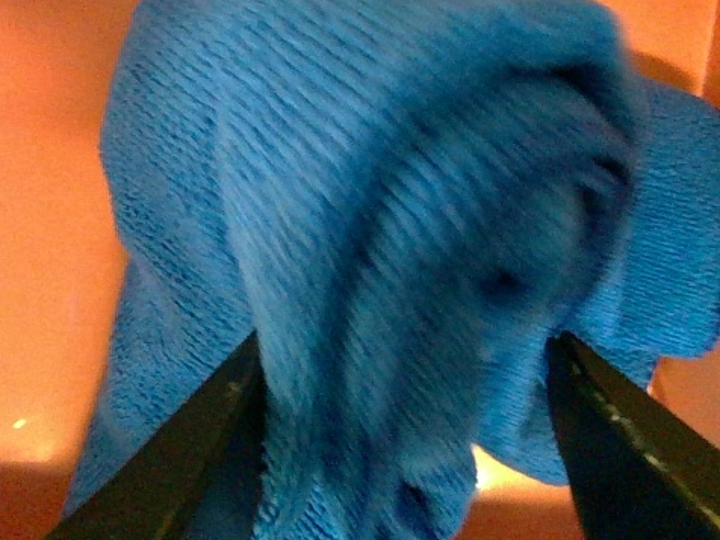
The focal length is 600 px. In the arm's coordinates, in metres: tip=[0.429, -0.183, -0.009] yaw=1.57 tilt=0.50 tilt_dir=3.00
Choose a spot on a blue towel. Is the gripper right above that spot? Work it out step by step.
Blue towel: at (391, 159)
Going straight down, the gripper lands at: (396, 348)
Gap right in the picture ~ -0.005 m
Gap up in the picture ~ 0.030 m
Picture right, in the arm's axes = (cos(yaw), sin(yaw)) = (cos(1.57), sin(1.57)) = (0.001, 1.000)
Picture up, in the arm's axes = (-sin(yaw), cos(yaw)) = (-1.000, 0.001)
Move = gap right * picture right + gap up * picture up = -0.005 * (0.001, 1.000) + 0.030 * (-1.000, 0.001) = (-0.030, -0.005) m
New position = tip + move = (0.429, -0.183) + (-0.030, -0.005) = (0.399, -0.188) m
Distance to move = sqrt((-0.030)**2 + (-0.005)**2) = 0.030 m
Lined up (within 0.02 m)? 0.030 >= 0.02, so no
